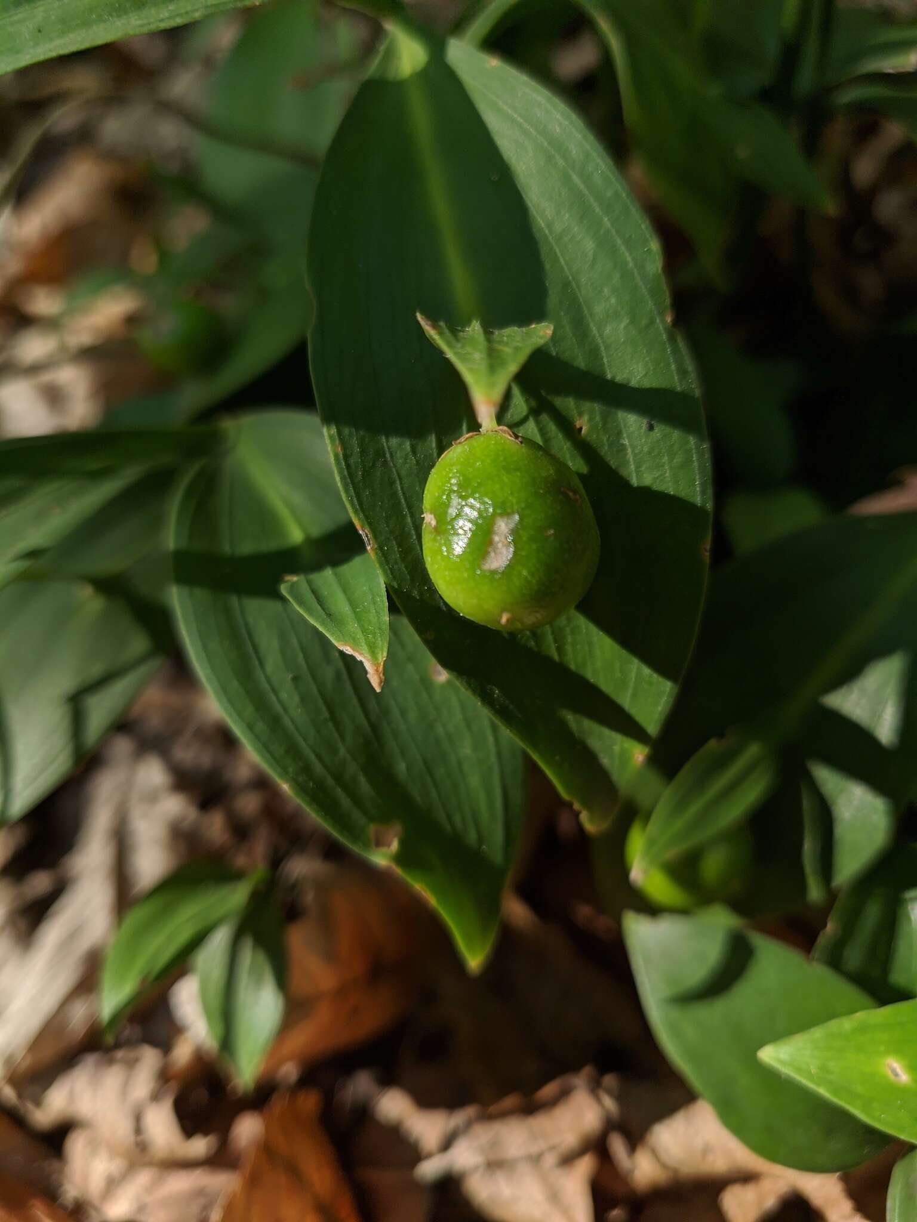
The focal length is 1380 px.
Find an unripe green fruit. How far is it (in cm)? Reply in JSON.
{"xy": [506, 531], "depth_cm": 10.5}
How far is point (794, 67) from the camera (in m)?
0.157
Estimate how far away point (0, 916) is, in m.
0.186
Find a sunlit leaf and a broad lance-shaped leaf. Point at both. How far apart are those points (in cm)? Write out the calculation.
Sunlit leaf: at (325, 693), depth ~ 13.2 cm
Broad lance-shaped leaf: at (591, 395), depth ~ 12.0 cm
Difference across the image ~ 3.6 cm
Depth difference = 13.2 - 12.0 = 1.2 cm
Distance = sqrt(difference across the image**2 + depth difference**2) = sqrt(3.6**2 + 1.2**2) = 3.8 cm
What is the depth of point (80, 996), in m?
0.176
